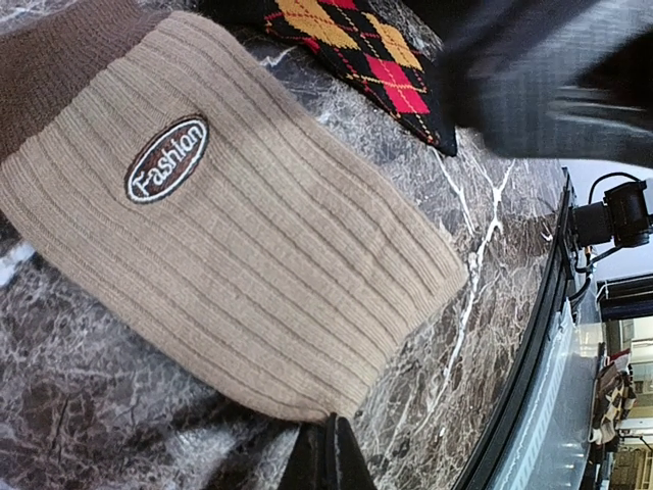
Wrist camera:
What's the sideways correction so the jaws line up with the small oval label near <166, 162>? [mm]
left: 44 mm
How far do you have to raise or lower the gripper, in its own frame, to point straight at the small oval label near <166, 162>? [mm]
up: 72 mm
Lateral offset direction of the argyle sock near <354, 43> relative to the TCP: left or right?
right
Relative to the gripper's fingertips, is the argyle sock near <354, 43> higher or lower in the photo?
higher
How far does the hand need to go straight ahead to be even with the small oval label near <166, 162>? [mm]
28 mm
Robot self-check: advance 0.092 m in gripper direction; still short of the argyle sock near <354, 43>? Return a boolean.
true
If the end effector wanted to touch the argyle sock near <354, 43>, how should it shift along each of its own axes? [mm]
right: 15 mm, up: 117 mm, forward: 123 mm
